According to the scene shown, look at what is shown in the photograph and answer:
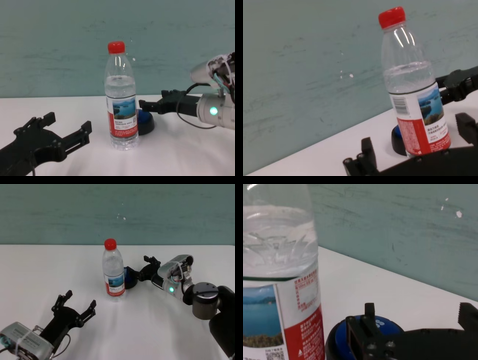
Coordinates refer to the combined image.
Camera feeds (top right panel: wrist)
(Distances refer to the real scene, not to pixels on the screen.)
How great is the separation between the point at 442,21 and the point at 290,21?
0.425 metres

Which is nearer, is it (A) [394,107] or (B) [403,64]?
(B) [403,64]

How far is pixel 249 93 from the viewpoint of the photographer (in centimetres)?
48.4

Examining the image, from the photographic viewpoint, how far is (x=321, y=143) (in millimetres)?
538

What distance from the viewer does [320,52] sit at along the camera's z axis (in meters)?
0.533

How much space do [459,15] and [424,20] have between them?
129 mm

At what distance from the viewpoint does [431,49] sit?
65.8 cm

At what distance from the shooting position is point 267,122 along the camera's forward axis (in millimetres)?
503

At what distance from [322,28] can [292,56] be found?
0.094m

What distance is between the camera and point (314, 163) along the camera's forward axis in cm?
46.0

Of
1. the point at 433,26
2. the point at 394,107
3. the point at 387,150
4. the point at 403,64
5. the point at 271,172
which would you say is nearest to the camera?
the point at 403,64

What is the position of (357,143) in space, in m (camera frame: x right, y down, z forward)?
(-0.007, 0.119, 0.490)

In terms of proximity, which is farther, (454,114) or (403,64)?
(454,114)

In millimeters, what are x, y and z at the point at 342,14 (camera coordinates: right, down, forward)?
(-42, -176, 544)

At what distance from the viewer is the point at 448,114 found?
49.4 centimetres

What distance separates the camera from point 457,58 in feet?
2.292

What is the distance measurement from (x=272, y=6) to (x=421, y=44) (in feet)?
1.281
